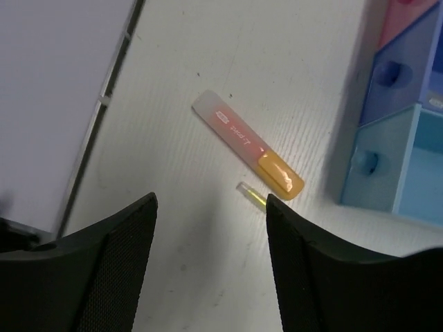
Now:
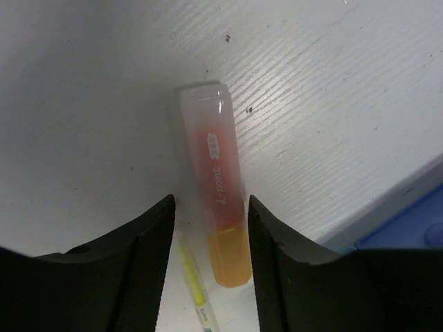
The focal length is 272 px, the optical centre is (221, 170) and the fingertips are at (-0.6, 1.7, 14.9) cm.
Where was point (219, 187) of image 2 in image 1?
[240, 135]
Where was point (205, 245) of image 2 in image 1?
[258, 178]
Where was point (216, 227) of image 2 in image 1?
[255, 160]
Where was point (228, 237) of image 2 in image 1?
[268, 160]
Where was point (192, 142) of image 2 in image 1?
[212, 123]
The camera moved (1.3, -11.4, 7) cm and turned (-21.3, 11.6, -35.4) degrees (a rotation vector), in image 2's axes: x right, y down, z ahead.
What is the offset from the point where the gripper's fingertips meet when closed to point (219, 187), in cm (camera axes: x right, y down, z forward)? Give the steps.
In image 1: (240, 135)
Lens distortion: small
With the camera's turn undone = (240, 135) rotated by (21.3, -11.6, 35.4) degrees = (239, 32)
Disparity in y = 32 − 187 = -155 px
Pixels from centre = 32 − 170 = -138 px
Depth = (focal length × move down − pixels from centre × move ahead) ÷ disparity = (272 × (-11.4) − (-138) × 7) ÷ (-155) = (-3100.8 − (-966)) ÷ (-155) = -2134.8 ÷ (-155) = 13.8 cm
Right of the camera = (x − centre x) × depth ÷ focal length = (219 − 221) × 13.8 ÷ 272 = -0.1 cm
Down from the camera = (y − centre y) × depth ÷ focal length = (187 − 170) × 13.8 ÷ 272 = 0.9 cm
Offset = (right, down, depth) − fingertips = (-0.1, 0.9, 13.8) − (-0.6, 1.7, 14.9) = (0.5, -0.8, -1.1) cm
Between the fingers? maybe
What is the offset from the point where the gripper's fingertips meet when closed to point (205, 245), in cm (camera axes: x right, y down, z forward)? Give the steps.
In image 1: (258, 178)
Lens distortion: small
With the camera's turn undone = (258, 178) rotated by (21.3, -11.6, 35.4) degrees = (226, 84)
Disparity in y = 84 − 245 = -161 px
Pixels from centre = 84 − 170 = -86 px
Depth = (focal length × move down − pixels from centre × move ahead) ÷ disparity = (272 × (-11.4) − (-86) × 7) ÷ (-161) = (-3100.8 − (-602)) ÷ (-161) = -2498.8 ÷ (-161) = 15.5 cm
Right of the camera = (x − centre x) × depth ÷ focal length = (205 − 221) × 15.5 ÷ 272 = -0.9 cm
Down from the camera = (y − centre y) × depth ÷ focal length = (245 − 170) × 15.5 ÷ 272 = 4.3 cm
Offset = (right, down, depth) − fingertips = (-0.9, 4.3, 15.5) − (-0.6, 1.7, 14.9) = (-0.3, 2.6, 0.6) cm
Between the fingers? no
